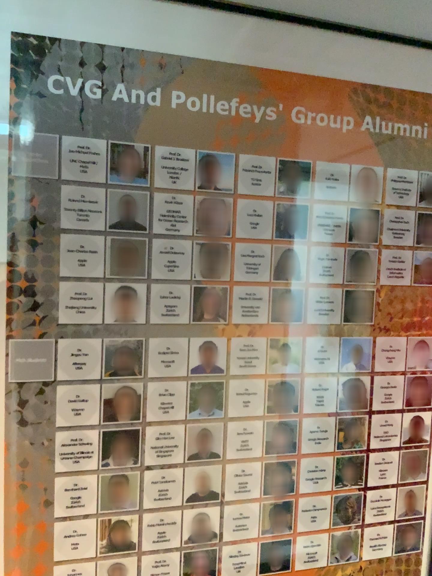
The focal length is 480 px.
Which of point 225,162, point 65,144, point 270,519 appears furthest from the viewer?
point 270,519

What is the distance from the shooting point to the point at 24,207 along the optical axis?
2.57 feet

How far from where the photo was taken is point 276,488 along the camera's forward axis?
0.94 metres

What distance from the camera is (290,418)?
0.93 meters

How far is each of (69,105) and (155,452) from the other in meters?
0.62

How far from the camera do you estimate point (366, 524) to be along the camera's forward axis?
100 centimetres

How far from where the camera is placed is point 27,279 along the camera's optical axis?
797 millimetres

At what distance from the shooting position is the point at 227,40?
85 cm

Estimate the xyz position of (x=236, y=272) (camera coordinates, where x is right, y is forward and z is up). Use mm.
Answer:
(39, 888, 17)

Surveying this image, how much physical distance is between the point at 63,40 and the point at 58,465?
71cm

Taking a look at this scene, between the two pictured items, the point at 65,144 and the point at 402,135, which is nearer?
the point at 65,144

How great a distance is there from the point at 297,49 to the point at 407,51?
239mm

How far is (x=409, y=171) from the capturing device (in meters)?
0.97

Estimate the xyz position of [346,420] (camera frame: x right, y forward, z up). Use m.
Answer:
(0.26, 0.97, -0.28)

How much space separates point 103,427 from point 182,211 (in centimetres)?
40

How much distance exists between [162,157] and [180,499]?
62 centimetres

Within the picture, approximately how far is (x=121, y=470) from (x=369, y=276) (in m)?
0.59

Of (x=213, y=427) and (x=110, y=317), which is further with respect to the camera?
(x=213, y=427)

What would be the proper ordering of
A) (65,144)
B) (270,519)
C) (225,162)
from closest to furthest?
(65,144)
(225,162)
(270,519)

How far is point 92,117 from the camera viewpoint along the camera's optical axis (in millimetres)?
802

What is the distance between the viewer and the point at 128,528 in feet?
2.85

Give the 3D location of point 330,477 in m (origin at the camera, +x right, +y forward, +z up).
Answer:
(0.23, 0.96, -0.39)

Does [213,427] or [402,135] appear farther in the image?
[402,135]
